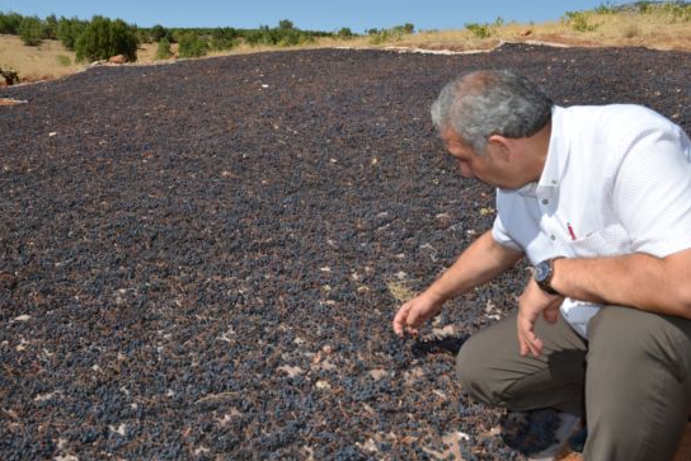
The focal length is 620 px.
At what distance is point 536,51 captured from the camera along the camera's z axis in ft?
43.7

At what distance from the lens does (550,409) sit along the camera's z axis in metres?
3.32

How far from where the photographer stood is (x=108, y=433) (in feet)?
10.00

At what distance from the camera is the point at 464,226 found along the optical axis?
18.0 feet

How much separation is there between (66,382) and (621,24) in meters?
18.5

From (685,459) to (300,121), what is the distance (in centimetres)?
648

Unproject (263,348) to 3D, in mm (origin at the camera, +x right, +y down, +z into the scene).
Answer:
(-498, 718, 3743)

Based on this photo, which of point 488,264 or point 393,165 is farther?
point 393,165

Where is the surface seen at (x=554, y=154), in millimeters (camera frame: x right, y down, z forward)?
(845, -308, 2508)

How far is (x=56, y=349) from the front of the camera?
3.70 m

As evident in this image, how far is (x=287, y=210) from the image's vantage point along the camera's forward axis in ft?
19.0

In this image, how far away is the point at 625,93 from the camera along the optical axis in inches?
350

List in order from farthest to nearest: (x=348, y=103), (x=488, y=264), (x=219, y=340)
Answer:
(x=348, y=103), (x=219, y=340), (x=488, y=264)

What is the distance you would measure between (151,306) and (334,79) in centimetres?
758

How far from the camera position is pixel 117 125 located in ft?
28.5

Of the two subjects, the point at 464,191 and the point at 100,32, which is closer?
the point at 464,191

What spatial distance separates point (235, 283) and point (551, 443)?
240 cm

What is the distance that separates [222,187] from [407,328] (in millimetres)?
3103

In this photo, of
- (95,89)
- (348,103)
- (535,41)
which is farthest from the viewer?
(535,41)

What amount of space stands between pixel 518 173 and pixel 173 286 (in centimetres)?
278

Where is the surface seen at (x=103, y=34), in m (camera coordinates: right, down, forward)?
(-12.31, -9.95, 31.11)

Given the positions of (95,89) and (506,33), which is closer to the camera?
(95,89)

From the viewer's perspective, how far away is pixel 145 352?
3670 millimetres
